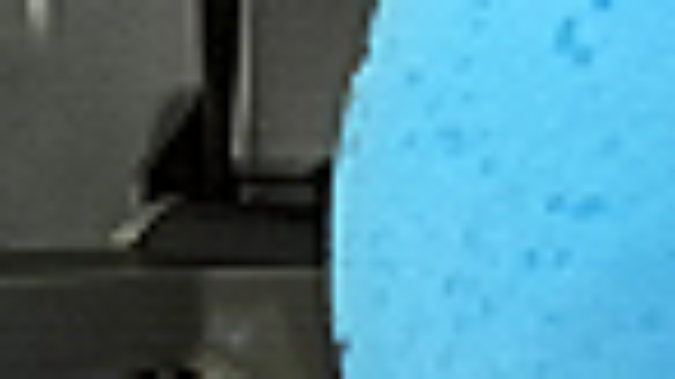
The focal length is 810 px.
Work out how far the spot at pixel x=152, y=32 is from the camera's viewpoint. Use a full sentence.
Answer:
The spot at pixel x=152, y=32 is at a depth of 50.4 centimeters.
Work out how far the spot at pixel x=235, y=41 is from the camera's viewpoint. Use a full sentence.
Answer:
The depth of the spot at pixel x=235, y=41 is 50.0 centimeters.
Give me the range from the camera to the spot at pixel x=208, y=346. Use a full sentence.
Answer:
Along the camera's viewing axis, the spot at pixel x=208, y=346 is 27.7 centimeters out.
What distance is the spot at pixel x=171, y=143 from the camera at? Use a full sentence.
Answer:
The estimated depth of the spot at pixel x=171, y=143 from the camera is 47.1 centimeters.
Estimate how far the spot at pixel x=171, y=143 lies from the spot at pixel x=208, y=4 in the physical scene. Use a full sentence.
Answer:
The spot at pixel x=208, y=4 and the spot at pixel x=171, y=143 are 8.2 centimeters apart.
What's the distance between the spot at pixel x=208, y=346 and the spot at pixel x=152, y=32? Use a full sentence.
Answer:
The direct distance between the spot at pixel x=208, y=346 and the spot at pixel x=152, y=32 works out to 27.6 centimeters.
